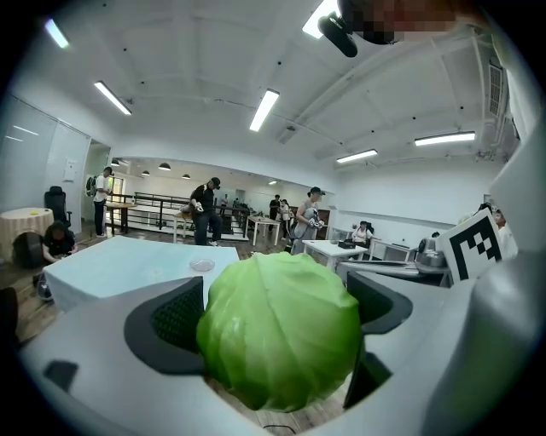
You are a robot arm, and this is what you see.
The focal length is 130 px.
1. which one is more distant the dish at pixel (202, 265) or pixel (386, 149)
That would be pixel (386, 149).
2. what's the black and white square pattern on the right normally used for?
It's a fiducial marker, normally used so a camera can track position and orientation.
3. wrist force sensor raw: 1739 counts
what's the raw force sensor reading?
1739 counts
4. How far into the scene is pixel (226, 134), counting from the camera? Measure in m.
3.11m.
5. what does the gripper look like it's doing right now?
It seems to be holding a cabbage between its jaws, probably to pick it up or place it somewhere.
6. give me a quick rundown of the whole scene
It's a wide fisheye view of a bright indoor room with white walls and long ceiling lights. Several people are standing or sitting around tables in the background. Up close, a round green vegetable sits between two dark gripper pads, with a pale-covered table behind it to the left.
